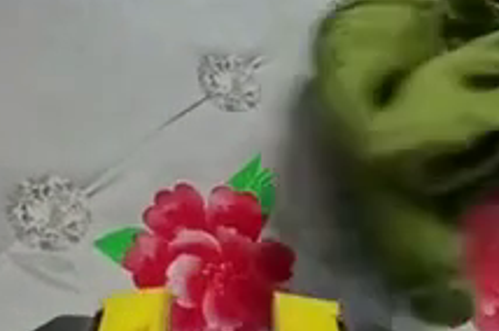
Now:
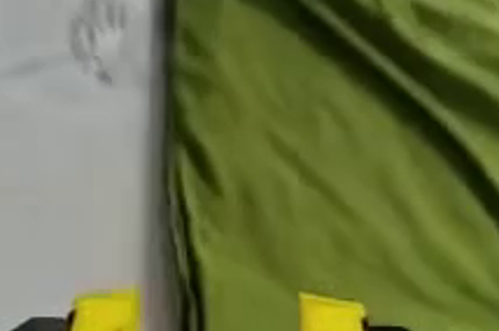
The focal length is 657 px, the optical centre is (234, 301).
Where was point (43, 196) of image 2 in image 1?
out of view
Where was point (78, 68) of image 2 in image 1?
out of view
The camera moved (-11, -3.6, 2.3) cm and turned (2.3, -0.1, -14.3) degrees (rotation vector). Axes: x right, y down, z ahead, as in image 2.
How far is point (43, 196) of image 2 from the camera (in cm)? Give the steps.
Match in image 1: out of view, so can't triangulate
Depth by eye ≈ 20.6 cm
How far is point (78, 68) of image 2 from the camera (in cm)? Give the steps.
Match in image 1: out of view, so can't triangulate
Depth by eye ≈ 21.7 cm
